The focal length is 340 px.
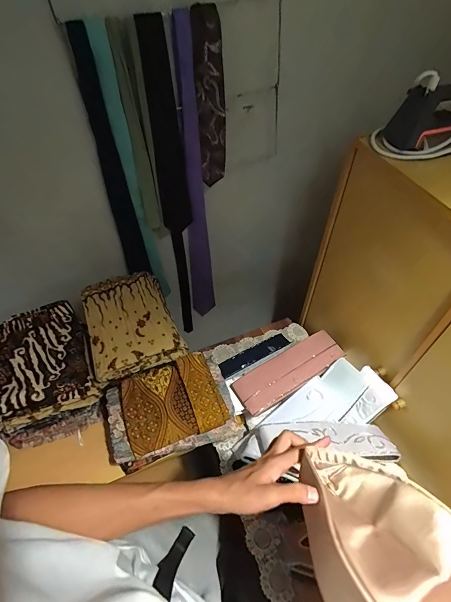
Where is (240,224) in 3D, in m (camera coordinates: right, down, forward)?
(0.048, -0.242, 1.073)

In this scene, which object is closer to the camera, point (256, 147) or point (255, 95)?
point (255, 95)

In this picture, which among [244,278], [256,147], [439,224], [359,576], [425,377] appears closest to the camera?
[359,576]

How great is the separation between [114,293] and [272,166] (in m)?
0.552

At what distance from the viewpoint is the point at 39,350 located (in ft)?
2.393

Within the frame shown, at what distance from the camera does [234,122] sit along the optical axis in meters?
0.803

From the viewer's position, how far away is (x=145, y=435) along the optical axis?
658 mm

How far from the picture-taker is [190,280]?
1.184 meters

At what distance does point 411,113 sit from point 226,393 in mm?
665

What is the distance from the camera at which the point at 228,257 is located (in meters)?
1.155

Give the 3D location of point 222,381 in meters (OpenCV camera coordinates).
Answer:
(-0.007, 0.186, 0.773)

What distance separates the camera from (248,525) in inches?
28.14

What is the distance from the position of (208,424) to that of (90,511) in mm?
326

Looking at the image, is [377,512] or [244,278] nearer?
[377,512]

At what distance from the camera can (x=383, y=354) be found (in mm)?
836

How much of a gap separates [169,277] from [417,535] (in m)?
0.962

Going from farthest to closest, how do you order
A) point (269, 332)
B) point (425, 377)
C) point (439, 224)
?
point (269, 332)
point (425, 377)
point (439, 224)

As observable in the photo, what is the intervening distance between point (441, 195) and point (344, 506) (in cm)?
56.4

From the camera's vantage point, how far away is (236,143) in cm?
83.8

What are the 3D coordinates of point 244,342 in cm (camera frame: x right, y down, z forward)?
(6.0, 12.9, 103.8)

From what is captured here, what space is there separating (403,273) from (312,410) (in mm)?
370

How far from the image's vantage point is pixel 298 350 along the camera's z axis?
0.854 metres

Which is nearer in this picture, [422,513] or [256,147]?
[422,513]
